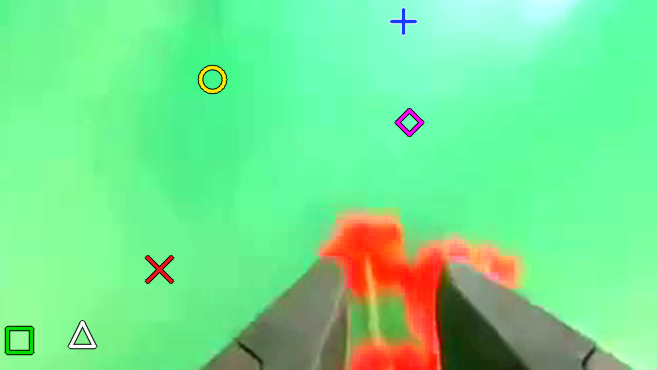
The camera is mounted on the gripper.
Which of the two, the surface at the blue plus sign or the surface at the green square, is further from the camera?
The surface at the blue plus sign
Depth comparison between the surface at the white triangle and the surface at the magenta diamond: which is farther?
The surface at the magenta diamond
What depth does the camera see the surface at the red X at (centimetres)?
Roughly 26.5 cm
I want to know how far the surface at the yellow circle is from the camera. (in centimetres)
Roughly 30.2 cm
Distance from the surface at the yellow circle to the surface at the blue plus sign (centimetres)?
Roughly 11.5 cm
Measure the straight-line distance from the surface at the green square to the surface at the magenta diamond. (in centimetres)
Roughly 20.1 cm
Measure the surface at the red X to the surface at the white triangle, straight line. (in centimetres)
Roughly 3.8 cm
